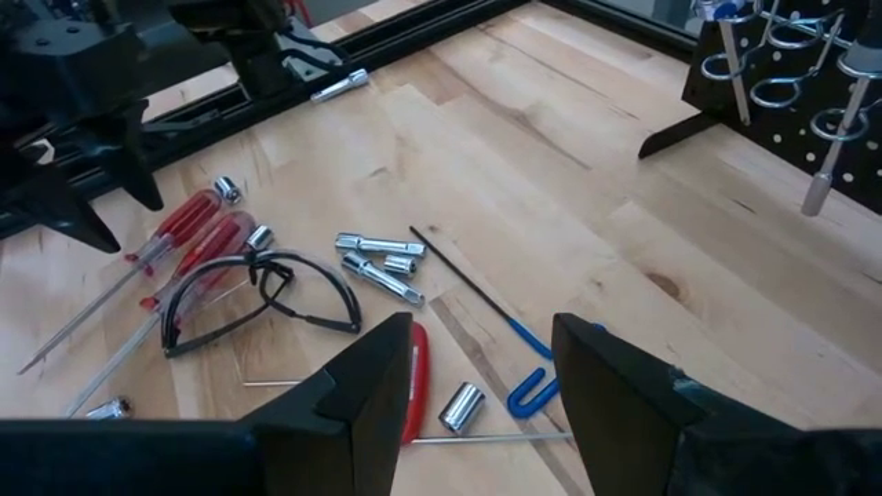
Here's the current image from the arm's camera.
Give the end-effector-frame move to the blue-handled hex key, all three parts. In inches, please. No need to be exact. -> right: 1 inch, down: 5 inches, forward: 4 inches
